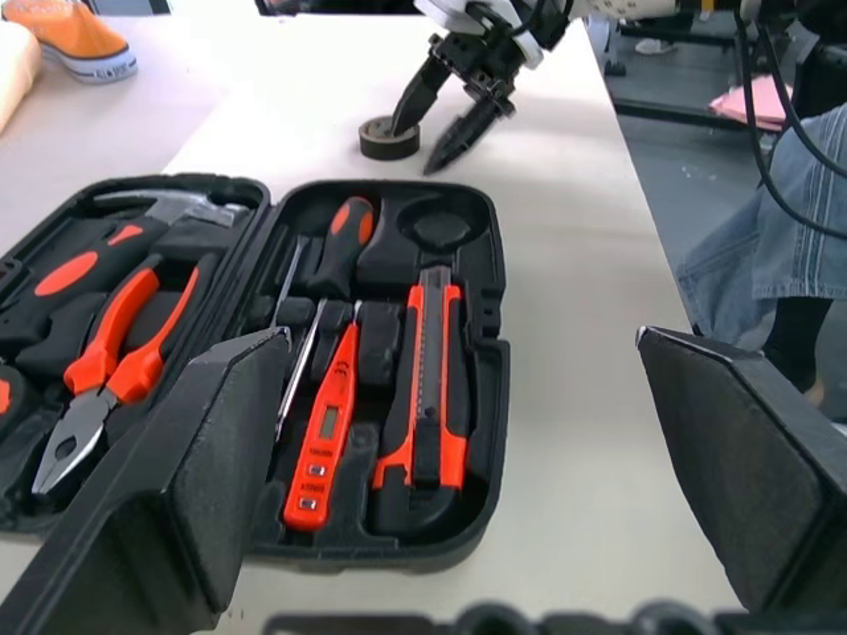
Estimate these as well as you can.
Give me the width of the screwdriver at 307,506, please. (in centimeters) Answer: 1.8 cm wide.
